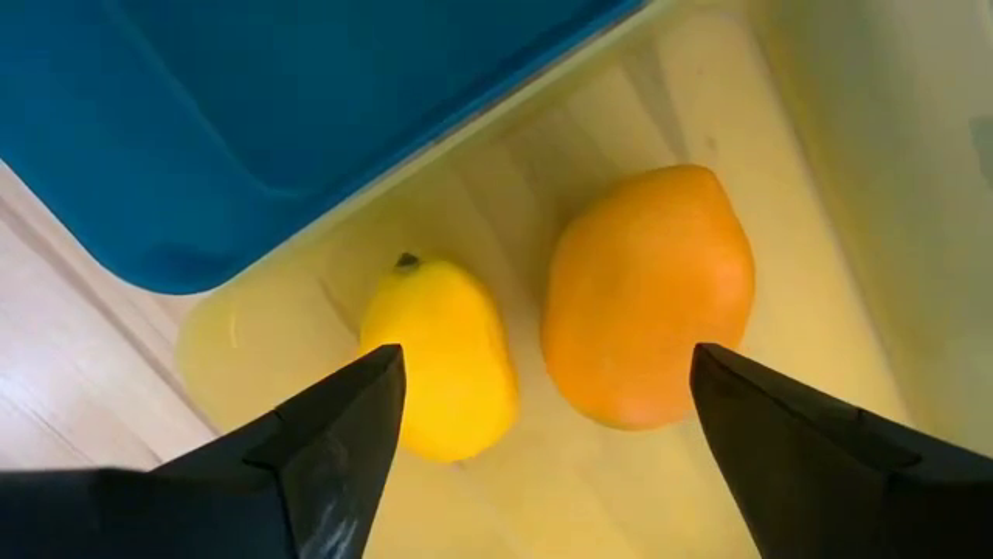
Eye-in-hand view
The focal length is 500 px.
How far ahead, along the approach direction, is the lemon seen at column 439, row 357 from the gripper fingers? Answer in a sentence.
That'd be 1.1 in.
What's the left-right separation from the fingertips to the orange seen at column 649, row 295? Tell me briefly.
1.0 in right, approximately.
Estimate how far the lemon seen at column 439, row 357 sits to the left or right of the gripper tips. Tell me briefly.
Around 1.1 in left.
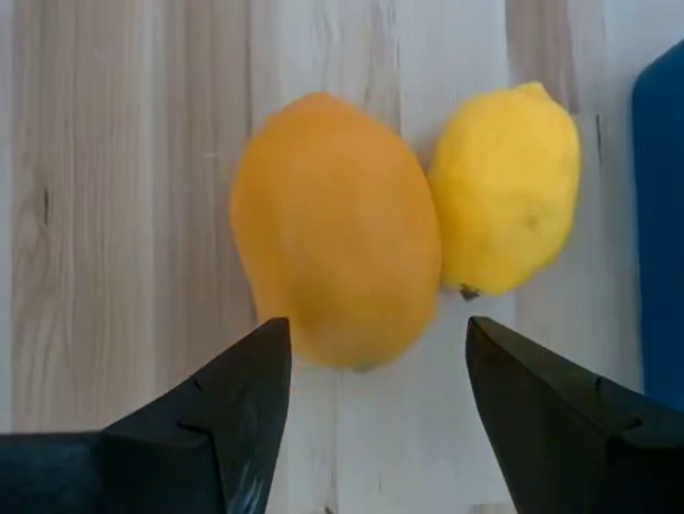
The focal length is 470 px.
How far ahead, along the approach direction, is the yellow lemon from the gripper fingers? Answer in a sentence.
That'd be 1.3 in.
What's the left-right separation from the fingertips to the yellow lemon? Tell me briefly.
1.5 in right, approximately.
Estimate how far the orange fruit sits to the left or right of the gripper tips. Tell me briefly.
Around 0.4 in left.
